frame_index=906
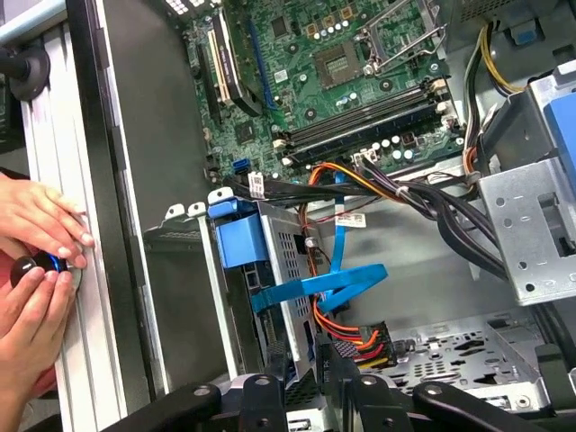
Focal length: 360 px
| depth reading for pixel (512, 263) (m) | 0.16 |
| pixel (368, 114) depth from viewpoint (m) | 0.33 |
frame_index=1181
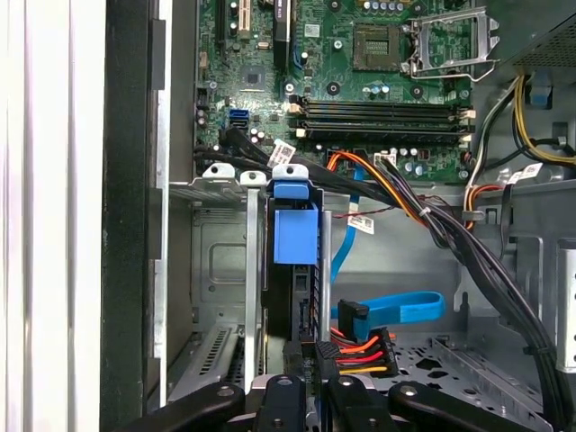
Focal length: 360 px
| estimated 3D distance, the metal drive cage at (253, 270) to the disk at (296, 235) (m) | 0.03 |
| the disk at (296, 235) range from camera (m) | 0.17 |
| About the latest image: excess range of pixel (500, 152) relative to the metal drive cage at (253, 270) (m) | 0.16 |
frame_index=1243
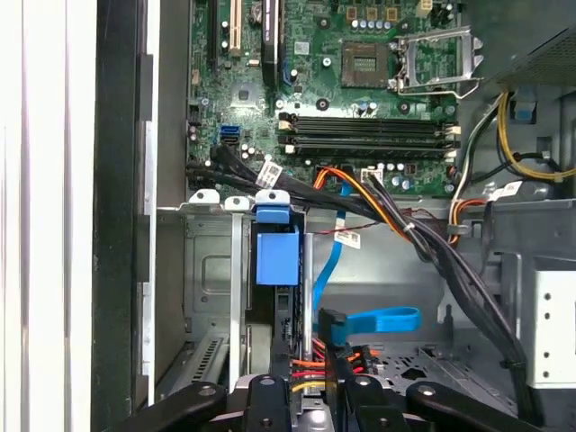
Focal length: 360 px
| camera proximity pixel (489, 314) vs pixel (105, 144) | pixel (105, 144) |
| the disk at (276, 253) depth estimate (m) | 0.18 |
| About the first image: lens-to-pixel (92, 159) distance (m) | 0.24 |
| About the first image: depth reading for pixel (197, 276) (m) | 0.31 |
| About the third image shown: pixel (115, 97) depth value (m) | 0.16 |
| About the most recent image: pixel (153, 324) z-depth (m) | 0.17 |
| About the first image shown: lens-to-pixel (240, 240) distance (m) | 0.21 |
